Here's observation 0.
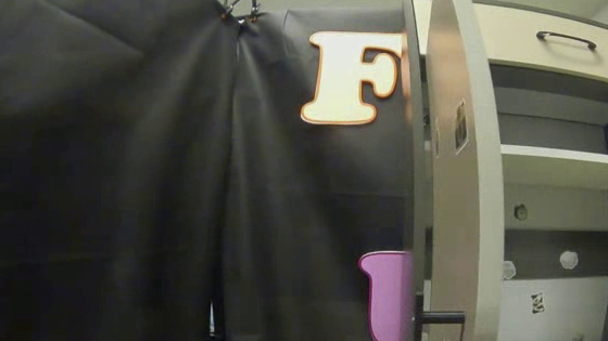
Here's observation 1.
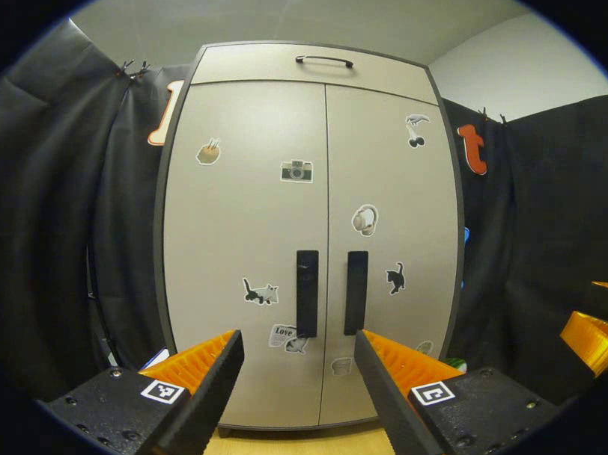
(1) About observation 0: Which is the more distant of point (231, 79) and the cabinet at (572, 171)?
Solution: Point (231, 79), by depth.
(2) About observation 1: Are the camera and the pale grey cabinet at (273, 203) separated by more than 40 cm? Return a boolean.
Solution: false
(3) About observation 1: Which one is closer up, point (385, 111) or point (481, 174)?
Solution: Should be point (385, 111).
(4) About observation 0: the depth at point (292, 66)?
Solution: 88 cm, roughly.
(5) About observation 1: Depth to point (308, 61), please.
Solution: 36 cm from the camera.
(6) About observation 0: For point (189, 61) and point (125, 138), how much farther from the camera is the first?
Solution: Roughly 18 cm farther from the camera.
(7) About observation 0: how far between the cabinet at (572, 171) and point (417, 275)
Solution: Close to 37 cm.
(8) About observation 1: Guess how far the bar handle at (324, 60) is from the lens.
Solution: It's roughly 36 cm from the lens.
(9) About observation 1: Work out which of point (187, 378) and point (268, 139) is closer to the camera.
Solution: Point (187, 378) is nearer the lens.
